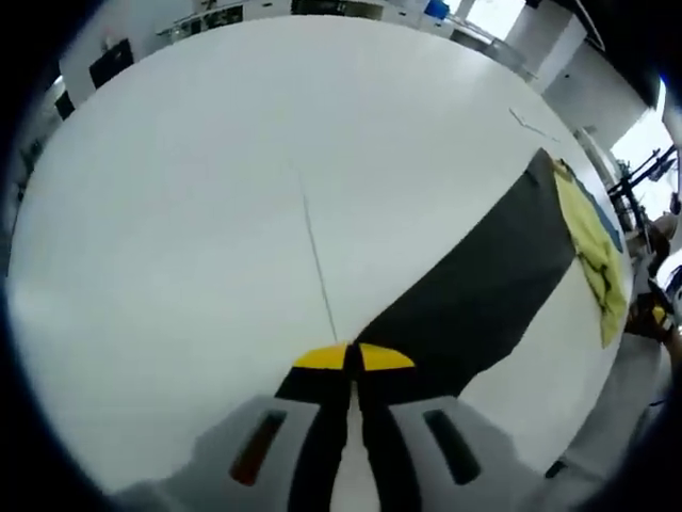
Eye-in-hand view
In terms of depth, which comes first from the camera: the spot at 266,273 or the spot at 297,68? The spot at 266,273 and the spot at 297,68 differ in depth, and the closer of them is the spot at 266,273.
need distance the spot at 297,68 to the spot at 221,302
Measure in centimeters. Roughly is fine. The straight-line distance between the spot at 297,68 and the spot at 221,302 is 31 cm.
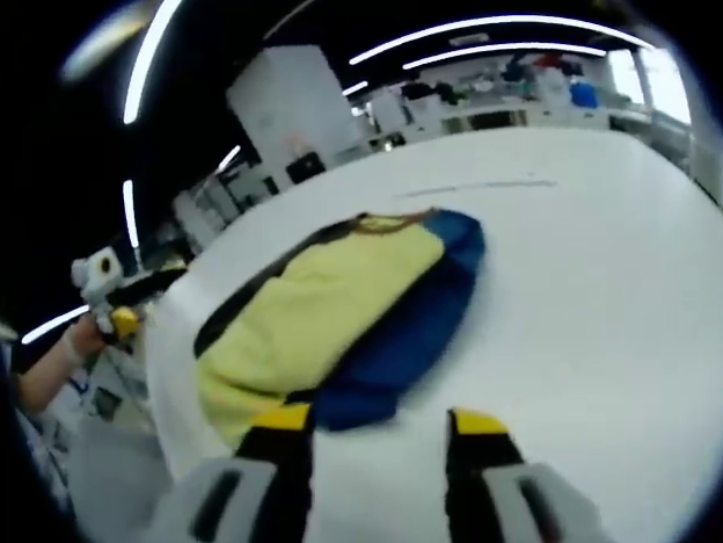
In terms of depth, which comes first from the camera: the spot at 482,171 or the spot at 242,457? The spot at 482,171 and the spot at 242,457 differ in depth, and the closer of them is the spot at 242,457.
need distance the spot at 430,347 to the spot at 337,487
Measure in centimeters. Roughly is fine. The straight-line distance between the spot at 430,347 and the spot at 337,487 is 12 cm.
